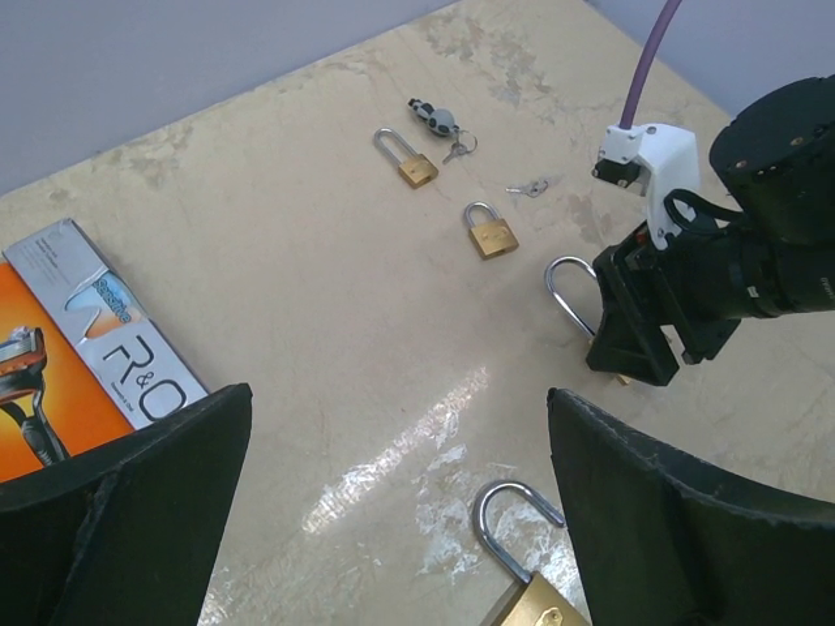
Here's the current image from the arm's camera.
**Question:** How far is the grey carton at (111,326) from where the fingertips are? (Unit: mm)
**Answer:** Around 273 mm to the grey carton at (111,326).

